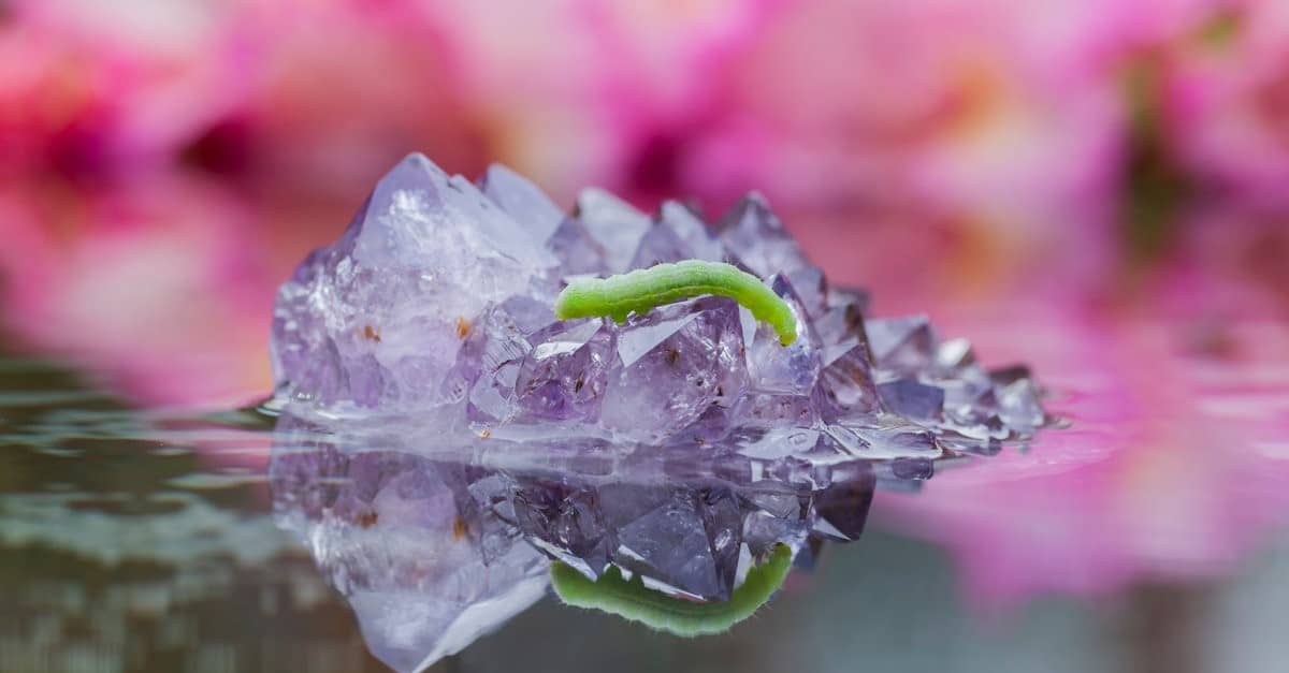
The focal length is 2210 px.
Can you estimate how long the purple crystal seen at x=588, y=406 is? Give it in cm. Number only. 7.3
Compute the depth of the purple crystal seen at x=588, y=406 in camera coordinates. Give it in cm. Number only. 21.4
